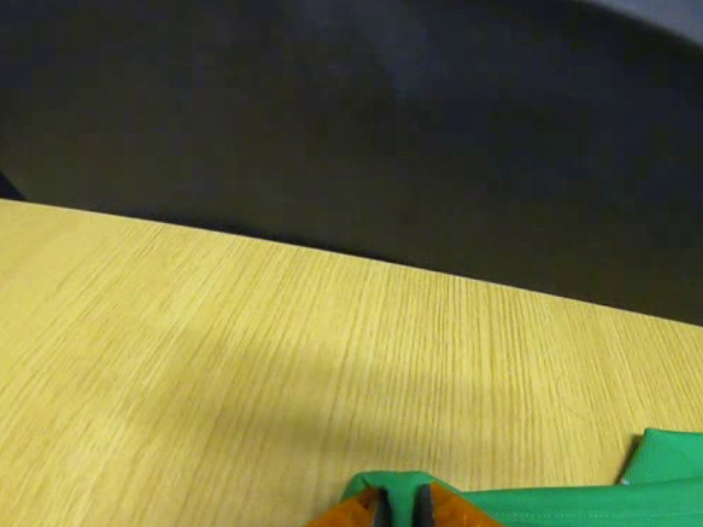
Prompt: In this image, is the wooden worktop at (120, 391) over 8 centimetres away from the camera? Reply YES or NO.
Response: YES

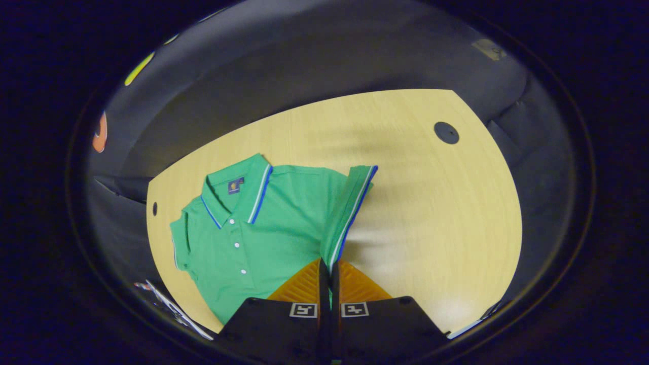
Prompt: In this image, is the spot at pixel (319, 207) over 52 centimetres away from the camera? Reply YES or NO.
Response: NO

